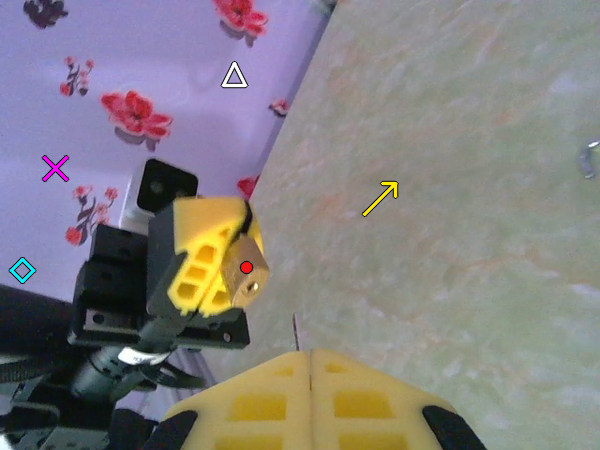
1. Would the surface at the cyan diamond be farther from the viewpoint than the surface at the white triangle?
No.
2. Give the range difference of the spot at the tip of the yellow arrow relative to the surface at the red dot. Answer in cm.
19.6 cm.
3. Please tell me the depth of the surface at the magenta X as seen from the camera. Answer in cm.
59.0 cm.
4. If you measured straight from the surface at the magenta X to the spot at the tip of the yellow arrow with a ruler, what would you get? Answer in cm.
54.8 cm.
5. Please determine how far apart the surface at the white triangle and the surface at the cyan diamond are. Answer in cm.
50.4 cm.
